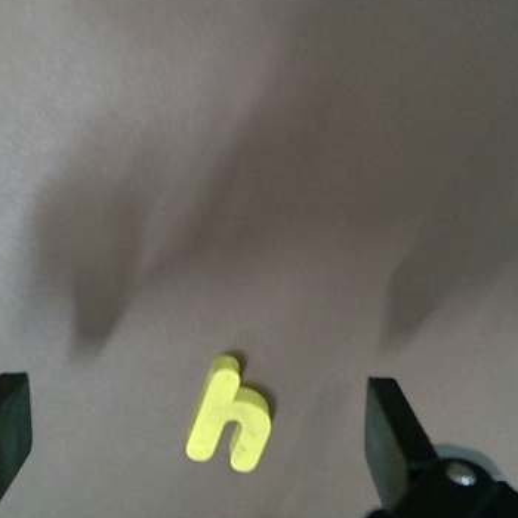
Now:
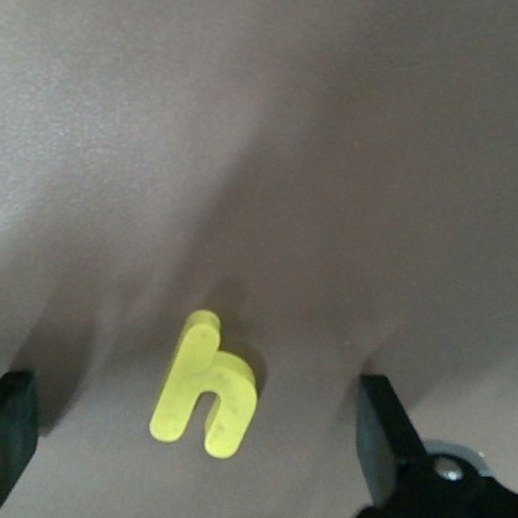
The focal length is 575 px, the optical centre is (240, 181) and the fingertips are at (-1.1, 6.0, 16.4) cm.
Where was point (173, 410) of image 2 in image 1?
[204, 436]
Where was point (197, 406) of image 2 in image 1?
[223, 432]
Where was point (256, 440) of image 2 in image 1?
[272, 455]
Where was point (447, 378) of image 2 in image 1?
[438, 380]
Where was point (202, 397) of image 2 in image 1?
[227, 425]
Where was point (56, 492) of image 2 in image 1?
[110, 502]
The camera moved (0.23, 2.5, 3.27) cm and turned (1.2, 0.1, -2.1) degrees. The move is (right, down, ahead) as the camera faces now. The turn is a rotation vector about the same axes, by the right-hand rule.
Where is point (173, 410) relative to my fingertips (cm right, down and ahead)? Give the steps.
Same point in image 1: (204, 436)
Lens distortion: small
With the camera's turn undone = (204, 436) rotated by (-1.2, -0.1, 2.1) degrees = (193, 449)
Disparity in y = 449 - 410 = 39 px
Pixels from centre = 449 - 181 = 268 px
Depth = (focal length * move down - pixels from centre * move ahead) / disparity = (575 * 2.5 - 268 * 3.27) / 39 = (1437.5 - 876.36) / 39 = 561.14 / 39 = 14.4 cm
Right of the camera = (x - centre x) * depth / focal length = (173 - 240) * 14.4 / 575 = -1.7 cm
Down from the camera = (y - centre y) * depth / focal length = (410 - 181) * 14.4 / 575 = 5.7 cm
Offset = (right, down, depth) - fingertips = (-1.7, 5.7, 14.4) - (-1.1, 6.0, 16.4) = (-0.6, -0.3, -2.0) cm
If I closed now, would that point be between the fingertips? yes
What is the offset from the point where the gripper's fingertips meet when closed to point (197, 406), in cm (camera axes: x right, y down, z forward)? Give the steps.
Same point in image 1: (223, 432)
Lens distortion: small
With the camera's turn undone = (223, 432) rotated by (-1.2, -0.1, 2.1) degrees = (212, 446)
Disparity in y = 446 - 406 = 40 px
Pixels from centre = 446 - 181 = 265 px
Depth = (focal length * move down - pixels from centre * move ahead) / disparity = (575 * 2.5 - 265 * 3.27) / 40 = (1437.5 - 866.55) / 40 = 570.95 / 40 = 14.3 cm
Right of the camera = (x - centre x) * depth / focal length = (197 - 240) * 14.3 / 575 = -1.1 cm
Down from the camera = (y - centre y) * depth / focal length = (406 - 181) * 14.3 / 575 = 5.6 cm
Offset = (right, down, depth) - fingertips = (-1.1, 5.6, 14.3) - (-1.1, 6.0, 16.4) = (0.0, -0.4, -2.1) cm
If I closed now, would that point be between the fingertips? yes
